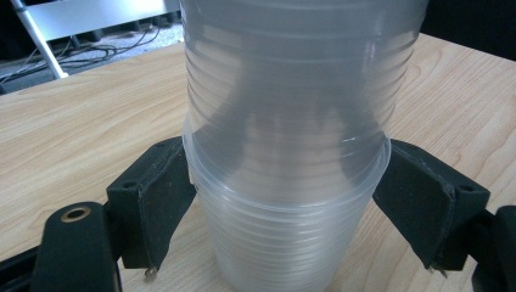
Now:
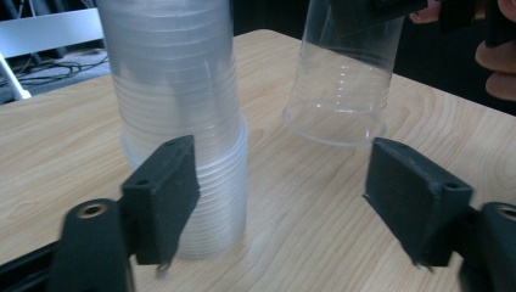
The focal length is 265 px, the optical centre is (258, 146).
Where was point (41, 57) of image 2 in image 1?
[80, 40]
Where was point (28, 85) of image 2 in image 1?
[68, 68]
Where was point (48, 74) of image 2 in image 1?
[85, 57]
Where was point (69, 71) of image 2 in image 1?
[105, 54]
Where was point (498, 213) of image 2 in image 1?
on the gripper
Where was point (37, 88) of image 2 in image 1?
[75, 70]
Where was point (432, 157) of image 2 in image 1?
out of view
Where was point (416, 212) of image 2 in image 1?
on the gripper
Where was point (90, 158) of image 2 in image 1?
[125, 153]
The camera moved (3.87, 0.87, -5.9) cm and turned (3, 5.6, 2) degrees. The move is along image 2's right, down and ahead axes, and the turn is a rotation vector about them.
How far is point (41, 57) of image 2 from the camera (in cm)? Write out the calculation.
Match in image 1: (80, 40)
Lens distortion: small
With the camera's turn undone = (80, 40) rotated by (-3, -5.6, -2) degrees = (40, 56)
Disparity in x = 40 - 41 = -1 px, too small to triangulate
Estimated depth ~ 165.5 cm
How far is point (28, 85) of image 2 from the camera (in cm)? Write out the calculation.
Match in image 1: (68, 68)
Lens distortion: small
With the camera's turn undone = (68, 68) rotated by (-3, -5.6, -2) degrees = (26, 85)
Disparity in x = 26 - 28 = -2 px, too small to triangulate
Estimated depth ~ 147.5 cm
